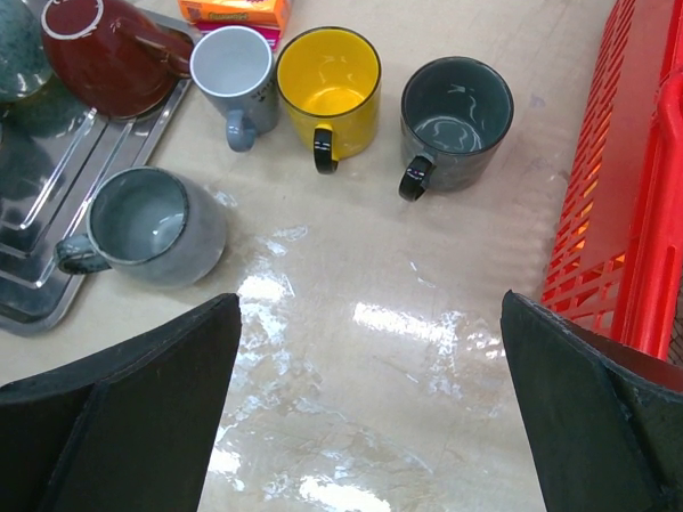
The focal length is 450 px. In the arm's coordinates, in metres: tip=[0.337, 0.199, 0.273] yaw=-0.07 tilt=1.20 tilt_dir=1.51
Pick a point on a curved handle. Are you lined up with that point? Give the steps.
Curved handle: pixel (76, 257)
Where the gripper would land if it went straight down: (383, 363)
Offset right in the picture ≈ -0.237 m
Offset up in the picture ≈ 0.075 m
Picture right, in the arm's axes = (cos(yaw), sin(yaw)) = (cos(-0.07), sin(-0.07)) = (0.998, -0.070)
Picture up, in the arm's axes = (-sin(yaw), cos(yaw)) = (0.070, 0.998)
Move = offset right × picture right + offset up × picture up = -0.237 × (0.998, -0.070) + 0.075 × (0.070, 0.998) = (-0.231, 0.091) m
Target = tip + move = (0.337, 0.199) + (-0.231, 0.091) = (0.106, 0.290) m
Distance to move = √((-0.231)² + 0.091²) = 0.248 m
Lined up (within 0.02 m)? 0.248 ≥ 0.02, so no
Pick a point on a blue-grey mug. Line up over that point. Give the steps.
Blue-grey mug: pixel (232, 61)
Where the gripper would land if it went straight down: (383, 363)
Offset right in the picture ≈ -0.125 m
Offset up in the picture ≈ 0.243 m
Picture right, in the arm's axes = (cos(yaw), sin(yaw)) = (cos(-0.07), sin(-0.07)) = (0.998, -0.070)
Picture up, in the arm's axes = (-sin(yaw), cos(yaw)) = (0.070, 0.998)
Move = offset right × picture right + offset up × picture up = -0.125 × (0.998, -0.070) + 0.243 × (0.070, 0.998) = (-0.108, 0.251) m
Target = tip + move = (0.337, 0.199) + (-0.108, 0.251) = (0.229, 0.450) m
Distance to move = √((-0.108)² + 0.251²) = 0.273 m
Already lined up (within 0.02 m)? 0.273 ≥ 0.02, so no
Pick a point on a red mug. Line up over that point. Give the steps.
Red mug: pixel (115, 59)
Where the gripper would land if it went straight down: (383, 363)
Offset right in the picture ≈ -0.241 m
Offset up in the picture ≈ 0.263 m
Picture right, in the arm's axes = (cos(yaw), sin(yaw)) = (cos(-0.07), sin(-0.07)) = (0.998, -0.070)
Picture up, in the arm's axes = (-sin(yaw), cos(yaw)) = (0.070, 0.998)
Move = offset right × picture right + offset up × picture up = -0.241 × (0.998, -0.070) + 0.263 × (0.070, 0.998) = (-0.222, 0.279) m
Target = tip + move = (0.337, 0.199) + (-0.222, 0.279) = (0.115, 0.478) m
Distance to move = √((-0.222)² + 0.279²) = 0.357 m
Already lined up (within 0.02 m)? 0.357 ≥ 0.02, so no
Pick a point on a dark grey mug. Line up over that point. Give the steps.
Dark grey mug: pixel (457, 105)
Where the gripper would land if it went straight down: (383, 363)
Offset right in the picture ≈ 0.071 m
Offset up in the picture ≈ 0.228 m
Picture right, in the arm's axes = (cos(yaw), sin(yaw)) = (cos(-0.07), sin(-0.07)) = (0.998, -0.070)
Picture up, in the arm's axes = (-sin(yaw), cos(yaw)) = (0.070, 0.998)
Move = offset right × picture right + offset up × picture up = 0.071 × (0.998, -0.070) + 0.228 × (0.070, 0.998) = (0.087, 0.223) m
Target = tip + move = (0.337, 0.199) + (0.087, 0.223) = (0.424, 0.422) m
Distance to move = √(0.087² + 0.223²) = 0.239 m
Already lined up (within 0.02 m)? 0.239 ≥ 0.02, so no
